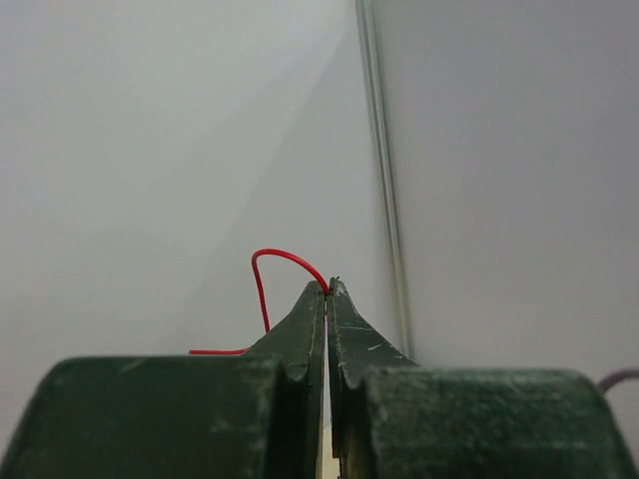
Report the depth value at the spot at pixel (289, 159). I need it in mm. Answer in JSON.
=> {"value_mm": 778}
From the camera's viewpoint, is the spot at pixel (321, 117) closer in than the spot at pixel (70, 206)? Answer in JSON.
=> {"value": false}
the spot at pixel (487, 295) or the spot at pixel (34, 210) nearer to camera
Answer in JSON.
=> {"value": "spot at pixel (34, 210)"}
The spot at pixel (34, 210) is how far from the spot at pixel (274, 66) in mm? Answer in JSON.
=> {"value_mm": 461}
